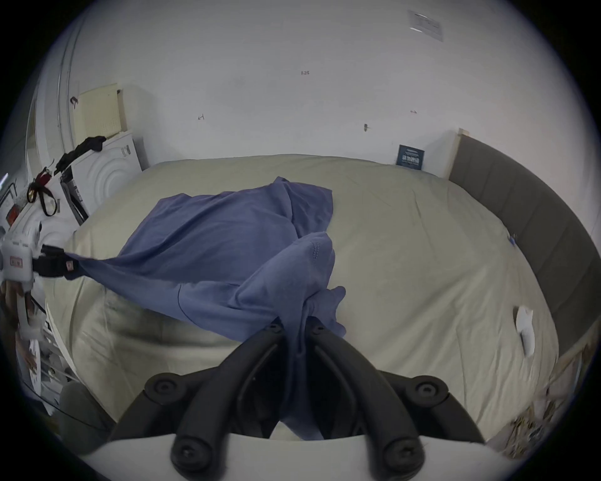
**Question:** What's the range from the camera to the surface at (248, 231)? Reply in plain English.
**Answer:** It's 376 millimetres away.

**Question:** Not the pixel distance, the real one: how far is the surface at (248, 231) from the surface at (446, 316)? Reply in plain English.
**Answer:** 434 millimetres or so.

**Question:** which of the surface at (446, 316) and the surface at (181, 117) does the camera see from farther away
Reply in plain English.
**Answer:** It's the surface at (181, 117).

